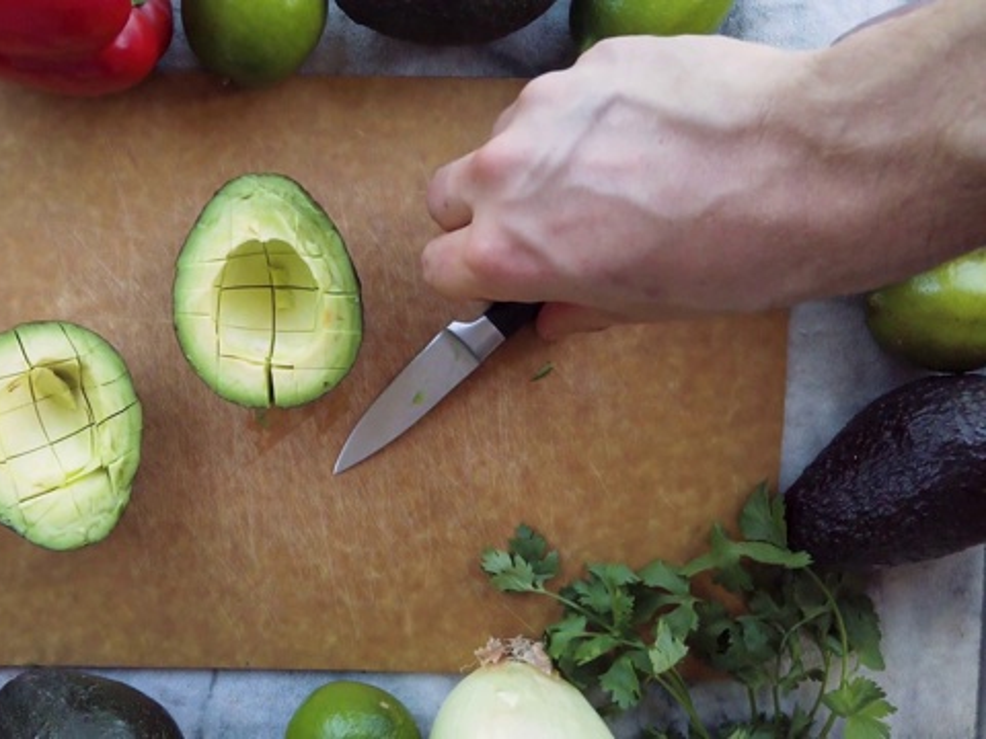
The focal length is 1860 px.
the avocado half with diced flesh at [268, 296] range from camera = 28.6 inches.
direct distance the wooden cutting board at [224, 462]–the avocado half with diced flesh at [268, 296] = 3.0 inches.
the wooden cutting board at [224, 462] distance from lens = 29.8 inches.
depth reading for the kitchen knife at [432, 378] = 29.3 inches.
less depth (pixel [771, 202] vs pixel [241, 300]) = Pixel [771, 202].
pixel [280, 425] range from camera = 29.7 inches.
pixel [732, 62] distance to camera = 24.4 inches.
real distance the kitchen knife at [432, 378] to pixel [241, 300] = 3.3 inches.
